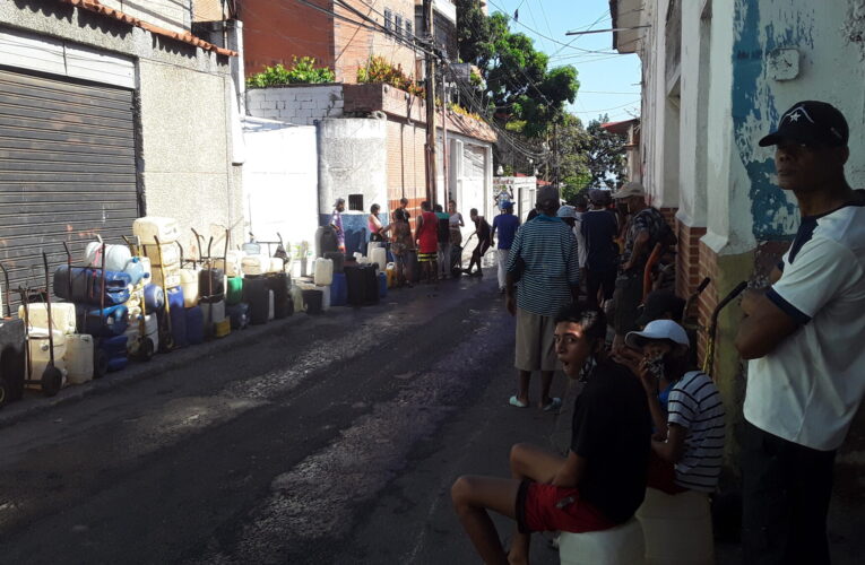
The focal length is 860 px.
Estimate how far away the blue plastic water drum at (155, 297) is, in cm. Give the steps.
Endpoints: (153, 283), (153, 311)
Real span ≈ 34.7 cm
Span in the image = 311 - 283 = 28 px
Distance from the camera = focal length · real span / span in the image = 860 · 34.7 / 28 = 1065.8 cm
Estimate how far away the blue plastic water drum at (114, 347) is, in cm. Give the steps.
Endpoints: (96, 347), (127, 344)
Real span ≈ 34.9 cm
Span in the image = √((127 - 96)² + (347 - 344)²) = 31 px
Distance from the camera = focal length · real span / span in the image = 860 · 34.9 / 31 = 968.2 cm
